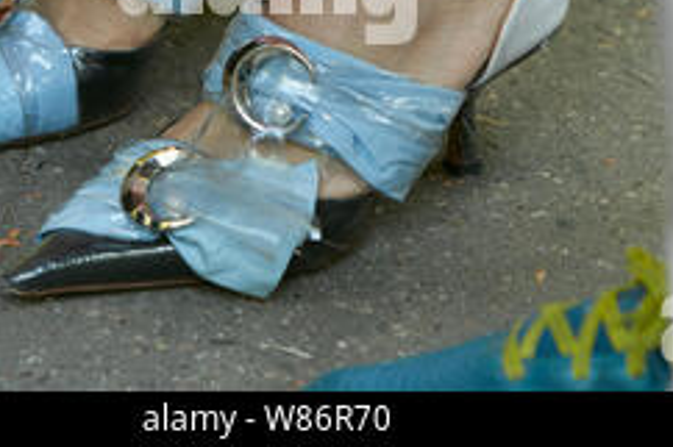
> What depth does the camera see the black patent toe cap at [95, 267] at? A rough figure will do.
Estimated at 95 centimeters.
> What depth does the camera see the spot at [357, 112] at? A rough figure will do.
Estimated at 97 centimeters.
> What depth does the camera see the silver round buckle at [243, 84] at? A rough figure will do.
Estimated at 98 centimeters.
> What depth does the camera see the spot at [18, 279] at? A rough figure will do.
Estimated at 95 centimeters.
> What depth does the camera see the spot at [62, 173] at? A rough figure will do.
Estimated at 106 centimeters.
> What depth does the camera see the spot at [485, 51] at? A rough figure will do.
Estimated at 99 centimeters.
